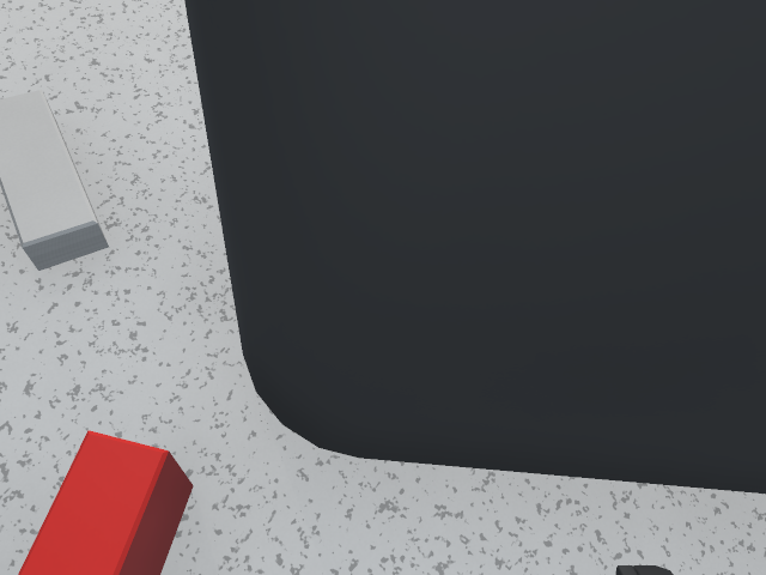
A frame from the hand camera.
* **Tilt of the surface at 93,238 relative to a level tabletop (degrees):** 90
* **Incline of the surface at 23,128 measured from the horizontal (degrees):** 0
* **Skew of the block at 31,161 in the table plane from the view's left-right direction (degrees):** 60
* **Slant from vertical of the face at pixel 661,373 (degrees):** 0
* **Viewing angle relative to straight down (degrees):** 30
